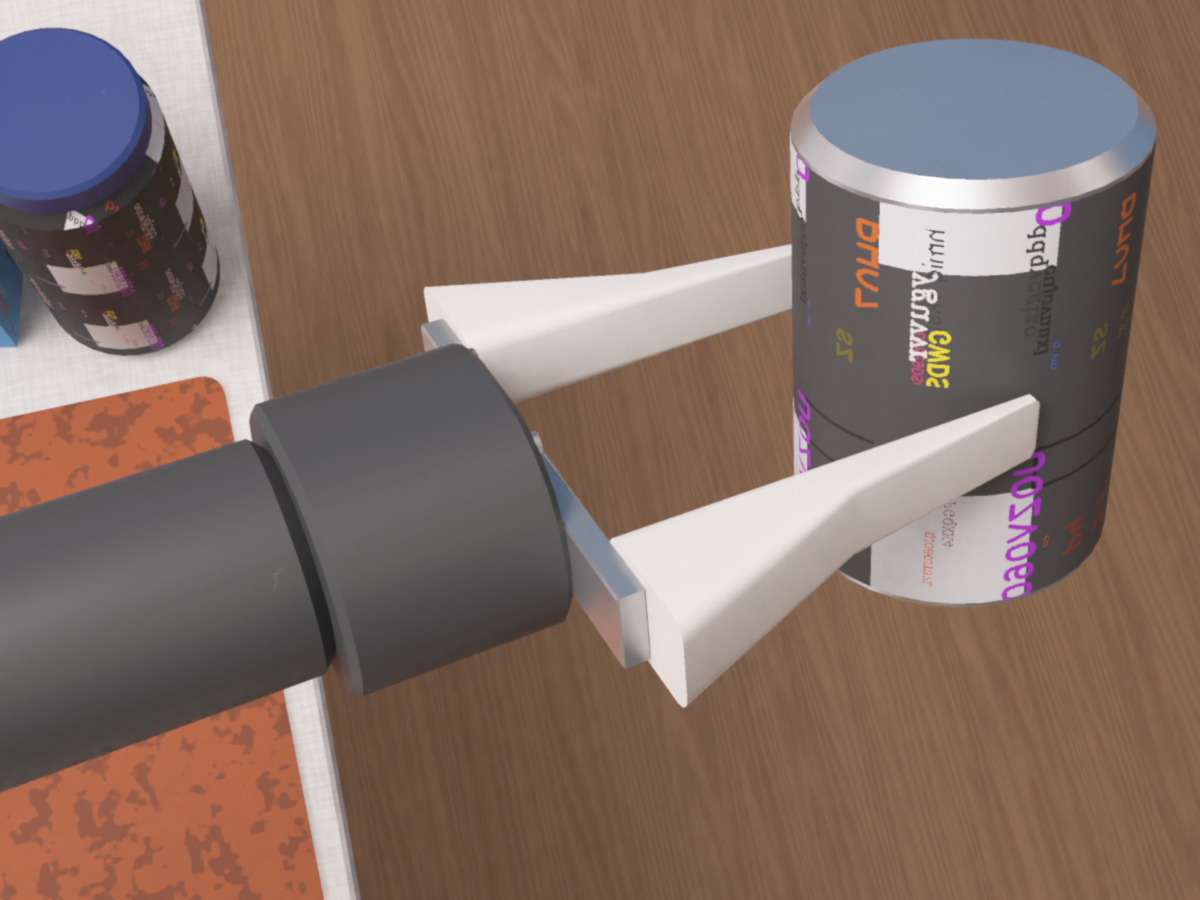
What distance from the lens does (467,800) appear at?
1.484 metres

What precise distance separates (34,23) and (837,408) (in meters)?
0.552

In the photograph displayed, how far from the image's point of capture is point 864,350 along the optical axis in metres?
0.342

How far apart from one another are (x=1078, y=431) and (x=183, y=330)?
0.460 m

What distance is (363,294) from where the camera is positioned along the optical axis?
163.4cm

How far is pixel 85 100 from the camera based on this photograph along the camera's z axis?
591 millimetres

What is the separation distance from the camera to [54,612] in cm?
29.0

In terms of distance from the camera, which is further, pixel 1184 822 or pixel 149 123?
pixel 1184 822

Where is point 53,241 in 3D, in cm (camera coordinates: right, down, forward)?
(-20.1, -7.7, 60.4)

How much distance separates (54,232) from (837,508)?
0.386 metres

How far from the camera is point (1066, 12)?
178.0 centimetres

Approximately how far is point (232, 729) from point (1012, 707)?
1.027 metres

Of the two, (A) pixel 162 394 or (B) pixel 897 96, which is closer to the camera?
(B) pixel 897 96

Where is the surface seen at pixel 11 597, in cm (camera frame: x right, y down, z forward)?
(-10.4, 2.6, 29.0)

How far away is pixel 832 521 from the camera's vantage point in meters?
0.312

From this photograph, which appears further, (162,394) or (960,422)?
(162,394)

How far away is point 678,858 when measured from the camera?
1.477m
